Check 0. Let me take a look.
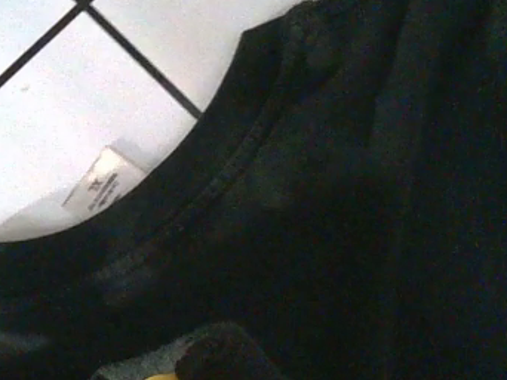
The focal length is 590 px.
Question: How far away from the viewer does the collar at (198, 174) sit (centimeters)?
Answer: 22.6

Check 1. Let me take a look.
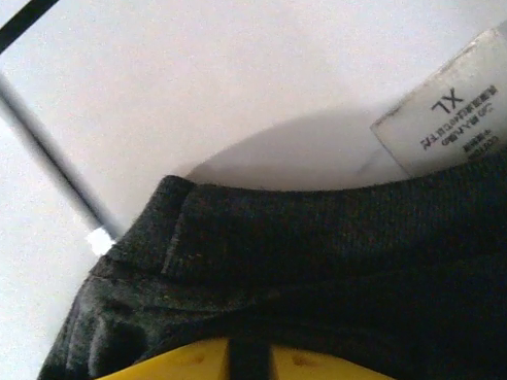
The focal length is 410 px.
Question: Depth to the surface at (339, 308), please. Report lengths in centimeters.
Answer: 8.8

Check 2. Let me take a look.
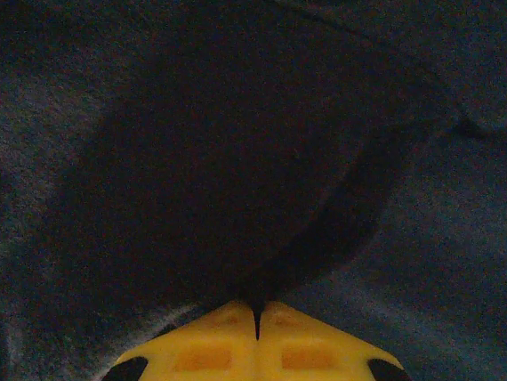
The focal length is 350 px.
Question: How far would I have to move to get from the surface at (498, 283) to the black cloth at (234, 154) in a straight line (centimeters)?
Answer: 8.6

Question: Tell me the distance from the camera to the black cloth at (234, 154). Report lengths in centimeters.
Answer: 9.8

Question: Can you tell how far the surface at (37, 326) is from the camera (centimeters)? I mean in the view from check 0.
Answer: 20.6

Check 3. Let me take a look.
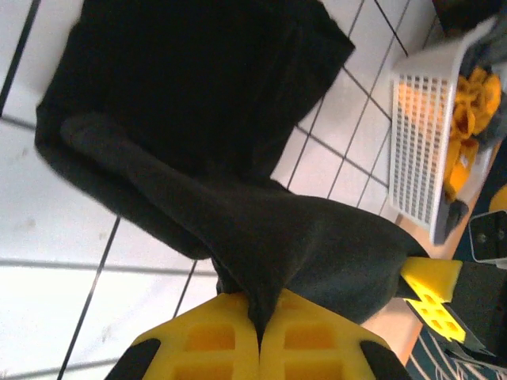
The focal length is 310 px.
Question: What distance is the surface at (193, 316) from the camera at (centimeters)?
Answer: 7.4

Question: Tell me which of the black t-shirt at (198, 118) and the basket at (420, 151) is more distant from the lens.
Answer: basket

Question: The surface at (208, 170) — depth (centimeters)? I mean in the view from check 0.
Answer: 22.7

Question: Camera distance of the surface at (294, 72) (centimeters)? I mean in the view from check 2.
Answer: 9.5

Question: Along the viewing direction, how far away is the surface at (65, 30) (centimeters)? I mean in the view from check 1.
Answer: 8.9

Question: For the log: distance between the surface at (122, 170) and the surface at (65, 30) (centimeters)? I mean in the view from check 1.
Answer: 3.3

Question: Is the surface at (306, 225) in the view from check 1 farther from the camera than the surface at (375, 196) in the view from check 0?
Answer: Nope.

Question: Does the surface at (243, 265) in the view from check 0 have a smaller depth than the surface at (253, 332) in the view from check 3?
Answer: Nope.

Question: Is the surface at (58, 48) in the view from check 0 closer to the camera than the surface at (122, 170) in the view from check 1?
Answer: Nope.

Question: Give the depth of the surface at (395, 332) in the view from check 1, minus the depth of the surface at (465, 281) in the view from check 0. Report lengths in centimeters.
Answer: -14.4

